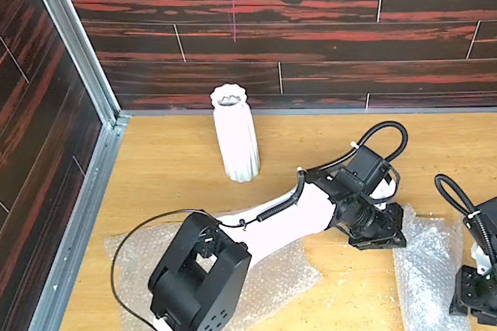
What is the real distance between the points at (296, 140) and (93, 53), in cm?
52.8
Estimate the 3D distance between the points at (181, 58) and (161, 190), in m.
0.32
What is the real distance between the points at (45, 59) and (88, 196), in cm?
32.6
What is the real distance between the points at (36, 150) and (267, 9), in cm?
55.9
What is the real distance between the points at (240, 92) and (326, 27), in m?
0.27
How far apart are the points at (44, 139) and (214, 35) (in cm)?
42.0
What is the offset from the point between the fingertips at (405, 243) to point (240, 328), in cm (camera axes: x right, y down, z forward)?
-30.6, 15.2, -1.7
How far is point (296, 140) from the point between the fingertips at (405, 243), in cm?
41.8
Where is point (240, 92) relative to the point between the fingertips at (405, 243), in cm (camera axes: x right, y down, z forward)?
-32.0, -29.2, 6.5
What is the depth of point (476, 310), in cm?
68.5
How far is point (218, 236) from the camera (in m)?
0.55
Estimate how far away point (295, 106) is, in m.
1.25
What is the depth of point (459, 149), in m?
1.15
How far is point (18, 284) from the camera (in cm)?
88.9
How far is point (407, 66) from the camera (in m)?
1.14
